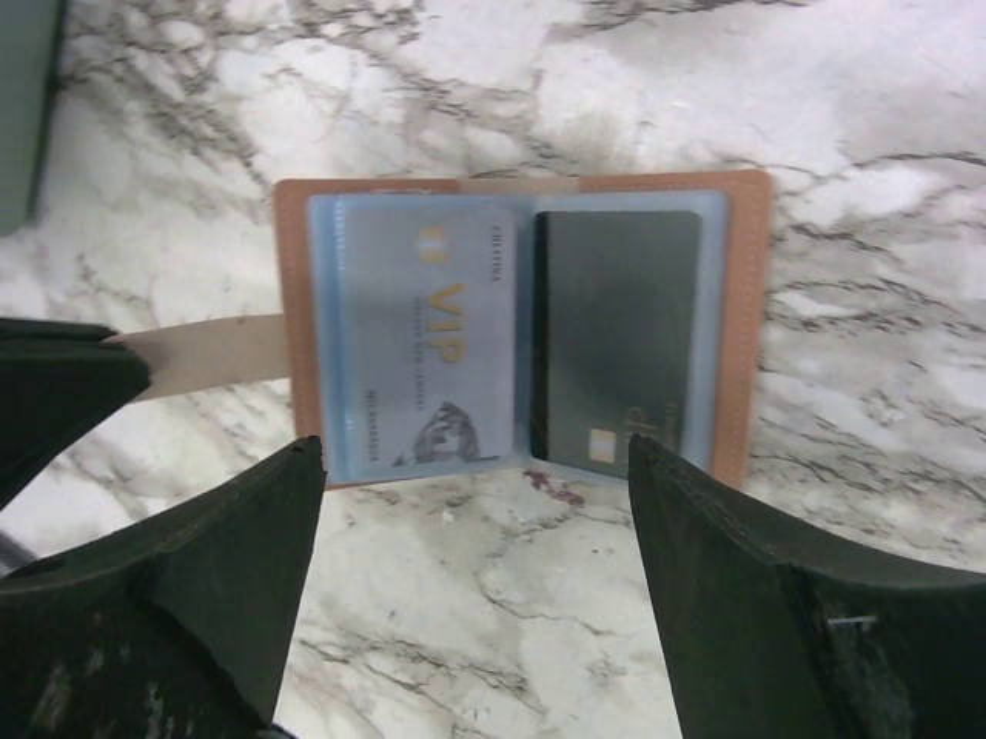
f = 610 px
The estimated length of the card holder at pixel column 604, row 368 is 14.3 cm.
